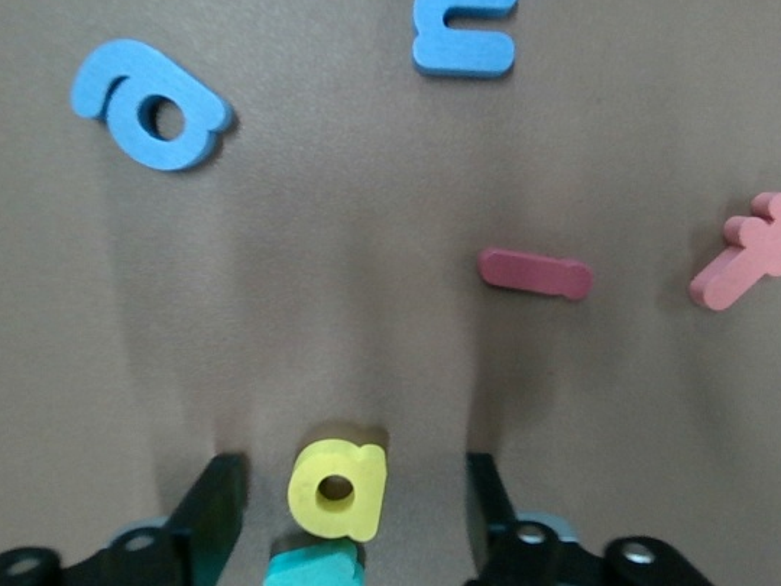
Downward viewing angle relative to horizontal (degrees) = 79
